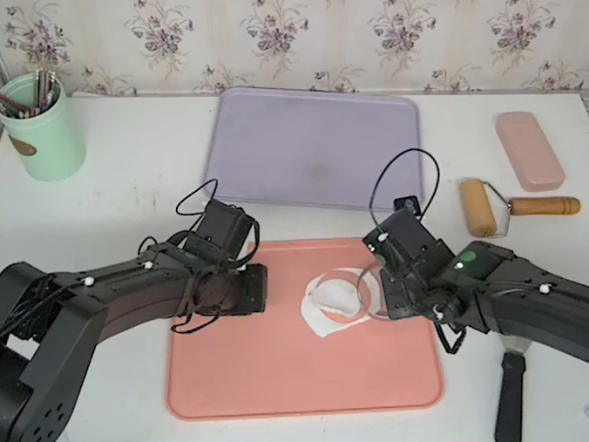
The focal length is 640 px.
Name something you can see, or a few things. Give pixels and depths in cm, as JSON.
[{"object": "wooden dough roller", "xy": [518, 204], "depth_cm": 104.2}, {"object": "pink rectangular case", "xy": [535, 161], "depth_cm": 111.0}]
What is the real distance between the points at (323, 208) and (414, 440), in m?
0.37
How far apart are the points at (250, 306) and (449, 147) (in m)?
0.50
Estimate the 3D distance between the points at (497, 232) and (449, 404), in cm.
28.8
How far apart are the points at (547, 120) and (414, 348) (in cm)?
54.4
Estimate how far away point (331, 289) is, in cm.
96.1
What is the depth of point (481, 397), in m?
0.86
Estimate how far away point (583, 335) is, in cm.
52.3
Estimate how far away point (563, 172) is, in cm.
110.0
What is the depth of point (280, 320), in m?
0.93
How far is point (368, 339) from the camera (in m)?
0.92
